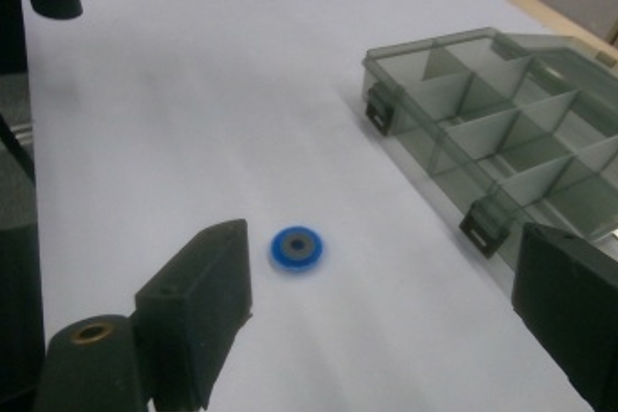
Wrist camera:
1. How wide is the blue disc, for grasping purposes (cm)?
2.8 cm
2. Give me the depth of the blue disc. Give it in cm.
22.2 cm
